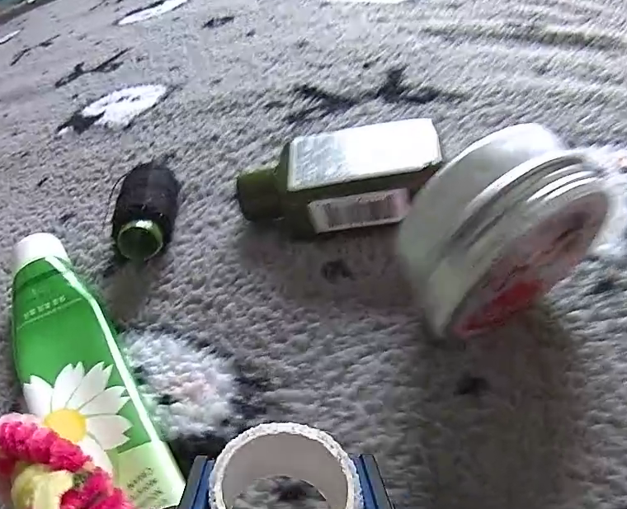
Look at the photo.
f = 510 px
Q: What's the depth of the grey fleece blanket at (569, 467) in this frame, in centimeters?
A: 11.9 centimeters
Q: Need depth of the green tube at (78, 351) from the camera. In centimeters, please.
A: 17.3 centimeters
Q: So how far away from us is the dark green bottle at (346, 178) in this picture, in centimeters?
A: 18.4 centimeters
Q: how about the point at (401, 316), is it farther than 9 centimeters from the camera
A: yes
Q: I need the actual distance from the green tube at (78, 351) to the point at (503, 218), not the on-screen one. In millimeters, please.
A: 151 millimeters
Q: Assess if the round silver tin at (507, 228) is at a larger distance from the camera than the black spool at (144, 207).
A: no
